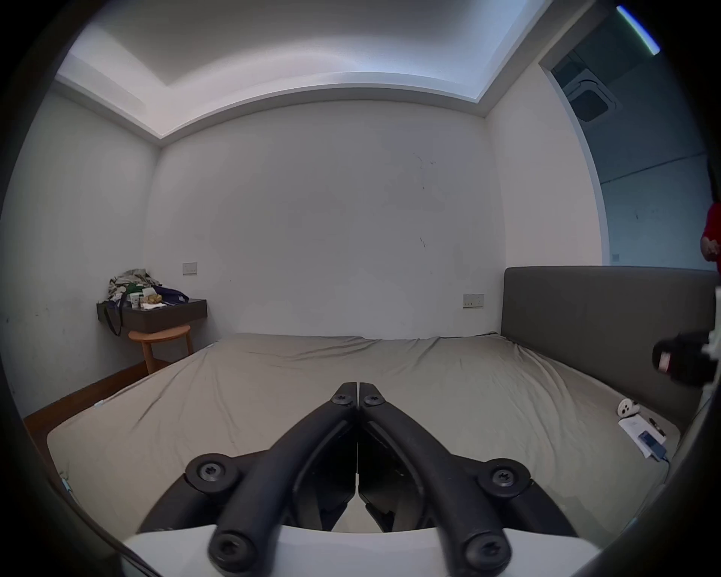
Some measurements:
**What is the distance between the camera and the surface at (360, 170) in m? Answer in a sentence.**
That's 1.34 m.

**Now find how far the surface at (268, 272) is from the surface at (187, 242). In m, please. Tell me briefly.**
Roughly 0.85 m.

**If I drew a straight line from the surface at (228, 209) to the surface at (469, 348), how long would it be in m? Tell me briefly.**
Somewhere around 1.93 m.

